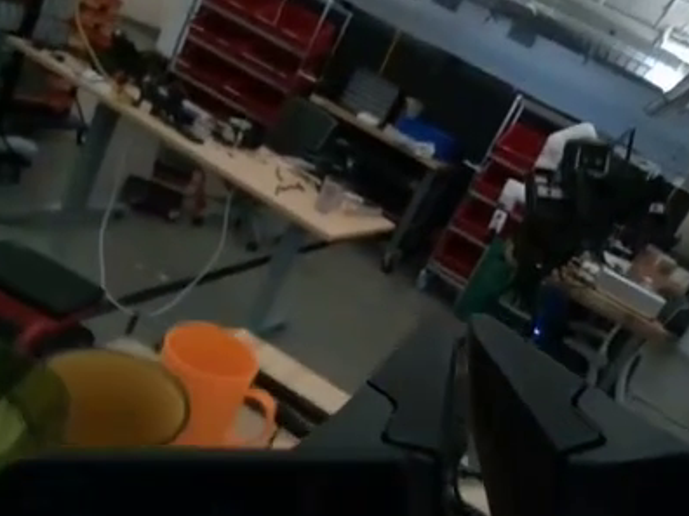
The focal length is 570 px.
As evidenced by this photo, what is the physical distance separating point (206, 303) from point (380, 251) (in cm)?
226.4

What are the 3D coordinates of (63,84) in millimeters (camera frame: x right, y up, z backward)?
(-1729, 1085, -3710)

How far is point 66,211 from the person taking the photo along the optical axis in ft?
10.522

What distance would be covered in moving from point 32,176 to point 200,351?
329.3cm

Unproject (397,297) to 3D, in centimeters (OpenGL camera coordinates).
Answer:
(42.0, -30.8, -435.3)

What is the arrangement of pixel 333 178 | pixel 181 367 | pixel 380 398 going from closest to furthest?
pixel 380 398, pixel 181 367, pixel 333 178

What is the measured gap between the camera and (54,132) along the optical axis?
390.2 centimetres

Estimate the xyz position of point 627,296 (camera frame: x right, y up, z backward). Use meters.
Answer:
(1.271, -0.173, -2.395)

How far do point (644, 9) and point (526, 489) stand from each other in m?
4.686

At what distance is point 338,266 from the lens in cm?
442.3

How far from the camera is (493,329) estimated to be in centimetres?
9.5

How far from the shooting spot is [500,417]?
8.1cm

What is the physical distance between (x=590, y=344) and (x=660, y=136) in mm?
2800

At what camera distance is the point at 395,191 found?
4759 mm

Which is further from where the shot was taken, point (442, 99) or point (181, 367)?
point (442, 99)

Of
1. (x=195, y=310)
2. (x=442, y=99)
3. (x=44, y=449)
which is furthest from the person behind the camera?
(x=442, y=99)

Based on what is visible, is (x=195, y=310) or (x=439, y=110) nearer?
(x=195, y=310)

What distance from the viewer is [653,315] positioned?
235.0 cm

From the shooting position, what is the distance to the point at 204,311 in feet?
9.673

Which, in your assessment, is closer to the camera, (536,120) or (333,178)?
(333,178)

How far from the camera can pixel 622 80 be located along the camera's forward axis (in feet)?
14.586

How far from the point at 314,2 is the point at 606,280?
3616 mm

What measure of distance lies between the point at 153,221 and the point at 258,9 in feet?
7.724
